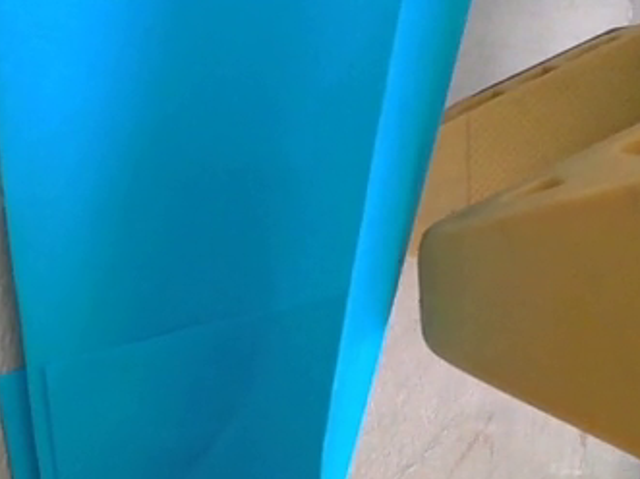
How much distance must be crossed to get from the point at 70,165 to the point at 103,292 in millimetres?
15

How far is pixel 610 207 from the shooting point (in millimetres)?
70

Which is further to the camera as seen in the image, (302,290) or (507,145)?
(507,145)

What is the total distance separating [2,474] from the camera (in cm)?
7.9

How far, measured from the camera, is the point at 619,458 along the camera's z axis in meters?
0.33

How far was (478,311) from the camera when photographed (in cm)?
8.2

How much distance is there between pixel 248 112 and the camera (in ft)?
0.32

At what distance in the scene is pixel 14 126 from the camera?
7.9 cm

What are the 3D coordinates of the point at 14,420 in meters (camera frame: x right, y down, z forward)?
(-0.033, 0.020, 0.080)

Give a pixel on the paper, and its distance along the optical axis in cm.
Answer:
(209, 155), 9.6 cm

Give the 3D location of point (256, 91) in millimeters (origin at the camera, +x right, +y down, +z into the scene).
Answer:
(-8, -19, 99)

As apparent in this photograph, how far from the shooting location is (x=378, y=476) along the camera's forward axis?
148 millimetres

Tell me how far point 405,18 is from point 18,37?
1.95 inches

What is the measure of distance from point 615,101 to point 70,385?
10.8 cm

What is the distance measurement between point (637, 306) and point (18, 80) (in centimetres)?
6.5

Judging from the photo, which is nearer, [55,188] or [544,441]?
[55,188]

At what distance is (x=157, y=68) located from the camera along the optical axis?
92 mm

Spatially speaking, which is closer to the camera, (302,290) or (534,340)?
(534,340)
